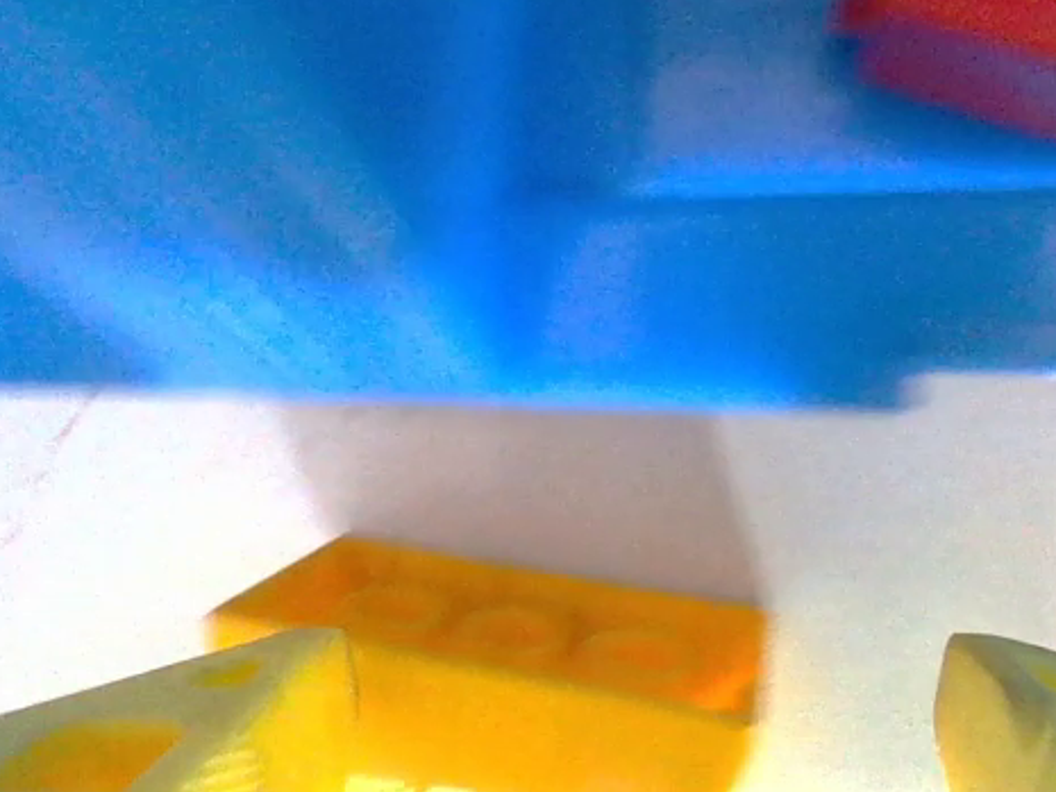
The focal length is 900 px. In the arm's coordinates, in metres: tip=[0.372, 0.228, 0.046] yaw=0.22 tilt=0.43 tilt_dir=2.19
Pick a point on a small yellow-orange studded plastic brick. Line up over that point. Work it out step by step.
Small yellow-orange studded plastic brick: pixel (523, 670)
Spot straight below the gripper: (665, 634)
Offset right in the picture ≈ -0.015 m
Offset up in the picture ≈ -0.003 m
Picture right, in the arm's axes = (cos(yaw), sin(yaw)) = (cos(0.22), sin(0.22)) = (0.976, 0.218)
Picture up, in the arm's axes = (-sin(yaw), cos(yaw)) = (-0.218, 0.976)
Move = offset right × picture right + offset up × picture up = -0.015 × (0.976, 0.218) + (-0.003) × (-0.218, 0.976) = (-0.014, -0.006) m
Goal = tip + move = (0.372, 0.228) + (-0.014, -0.006) = (0.358, 0.222) m
Distance to move = √((-0.014)² + (-0.006)²) = 0.015 m
Lined up already (within 0.02 m)? 0.015 < 0.02, so yes
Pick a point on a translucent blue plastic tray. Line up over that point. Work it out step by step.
Translucent blue plastic tray: pixel (596, 300)
Spot straight below the gripper: (665, 634)
Offset right in the picture ≈ -0.012 m
Offset up in the picture ≈ 0.039 m
Picture right, in the arm's axes = (cos(yaw), sin(yaw)) = (cos(0.22), sin(0.22)) = (0.976, 0.218)
Picture up, in the arm's axes = (-sin(yaw), cos(yaw)) = (-0.218, 0.976)
Move = offset right × picture right + offset up × picture up = -0.012 × (0.976, 0.218) + 0.039 × (-0.218, 0.976) = (-0.020, 0.035) m
Goal = tip + move = (0.372, 0.228) + (-0.020, 0.035) = (0.352, 0.263) m
Distance to move = √((-0.020)² + 0.035²) = 0.040 m
Lined up already (within 0.02 m)? 0.040 ≥ 0.02, so no
